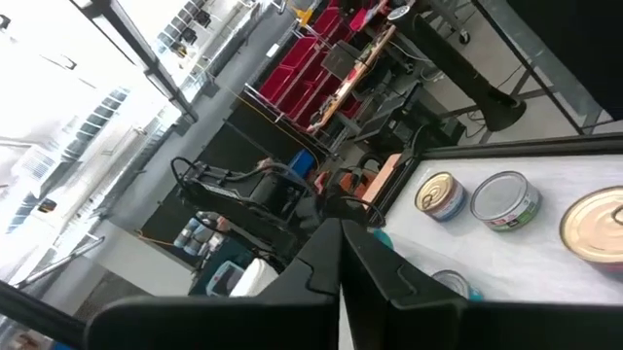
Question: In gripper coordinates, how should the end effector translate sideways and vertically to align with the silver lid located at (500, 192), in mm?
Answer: 259 mm right; 124 mm down

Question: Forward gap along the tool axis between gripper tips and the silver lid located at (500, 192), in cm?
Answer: about 31.7 cm

